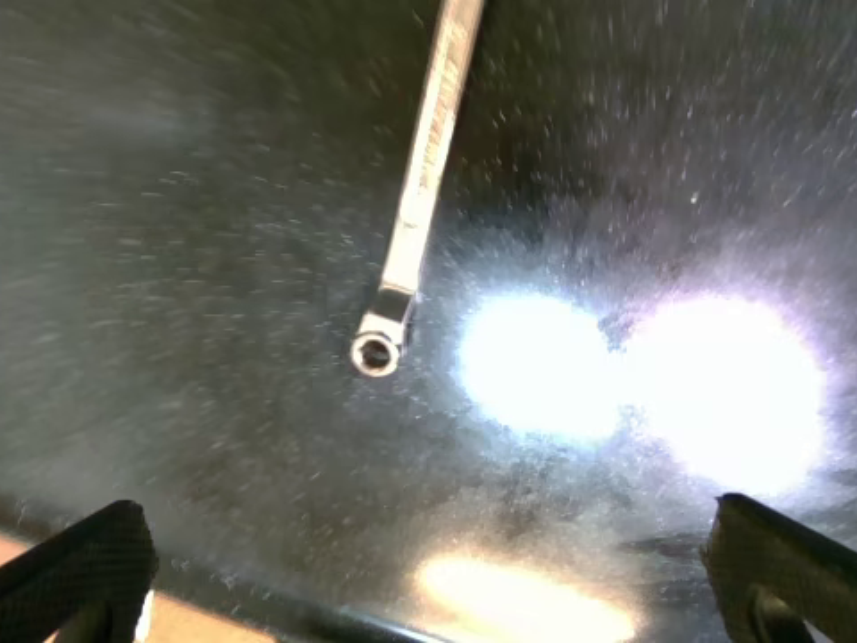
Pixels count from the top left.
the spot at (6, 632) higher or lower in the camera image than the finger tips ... lower
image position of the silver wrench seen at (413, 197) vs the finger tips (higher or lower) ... higher
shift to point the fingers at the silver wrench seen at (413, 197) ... 1.0 cm to the left and 2.1 cm up
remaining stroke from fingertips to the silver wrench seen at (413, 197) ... 14.1 cm
